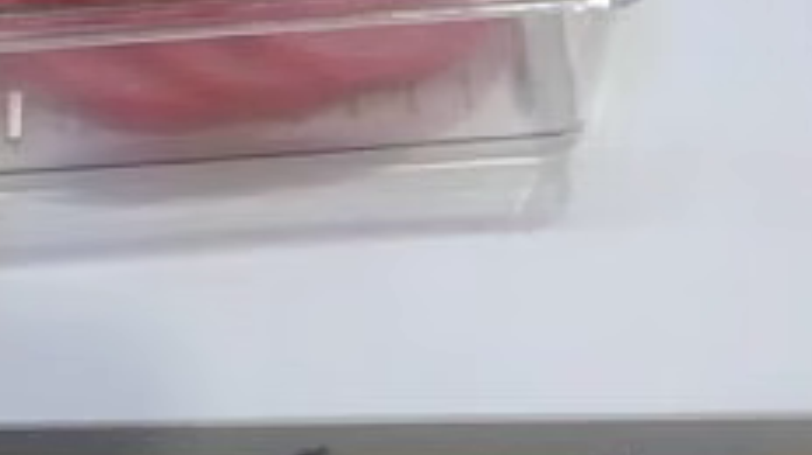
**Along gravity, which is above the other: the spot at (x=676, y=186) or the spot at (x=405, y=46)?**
It's the spot at (x=405, y=46).

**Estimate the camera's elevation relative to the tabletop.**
It's 27cm up.

